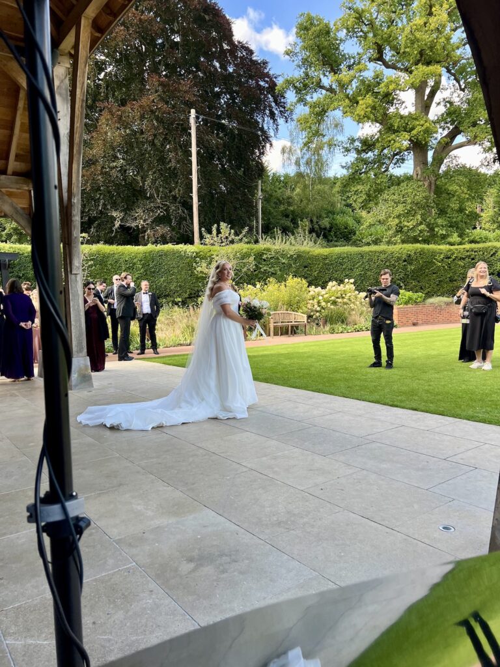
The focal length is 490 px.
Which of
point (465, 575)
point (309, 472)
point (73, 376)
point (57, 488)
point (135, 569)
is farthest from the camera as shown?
point (73, 376)

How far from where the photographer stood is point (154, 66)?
25375mm

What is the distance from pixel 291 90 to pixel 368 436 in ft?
85.2

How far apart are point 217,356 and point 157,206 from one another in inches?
833

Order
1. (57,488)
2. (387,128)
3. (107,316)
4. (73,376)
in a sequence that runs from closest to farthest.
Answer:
(57,488) < (73,376) < (107,316) < (387,128)

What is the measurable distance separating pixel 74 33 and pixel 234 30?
964 inches

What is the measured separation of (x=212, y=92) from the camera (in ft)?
88.4

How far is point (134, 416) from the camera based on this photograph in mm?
5871

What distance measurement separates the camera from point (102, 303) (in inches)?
448

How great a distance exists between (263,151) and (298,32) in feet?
20.6

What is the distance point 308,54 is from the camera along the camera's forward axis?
2564 cm

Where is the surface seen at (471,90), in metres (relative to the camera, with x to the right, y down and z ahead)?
(11.14, -12.19, 24.53)

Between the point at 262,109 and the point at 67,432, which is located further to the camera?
the point at 262,109

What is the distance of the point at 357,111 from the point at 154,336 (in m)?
17.6

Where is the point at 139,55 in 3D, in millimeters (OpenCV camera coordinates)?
(-5635, -14211, 24922)

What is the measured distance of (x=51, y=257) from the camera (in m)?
1.14

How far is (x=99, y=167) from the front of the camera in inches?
960

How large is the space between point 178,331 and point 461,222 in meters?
18.8

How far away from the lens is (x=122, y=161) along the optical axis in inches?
985

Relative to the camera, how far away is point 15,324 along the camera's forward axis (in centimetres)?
910

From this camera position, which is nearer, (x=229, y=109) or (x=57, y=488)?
(x=57, y=488)

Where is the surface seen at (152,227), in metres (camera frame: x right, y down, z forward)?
(-5.17, -5.65, 25.91)

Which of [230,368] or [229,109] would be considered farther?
[229,109]
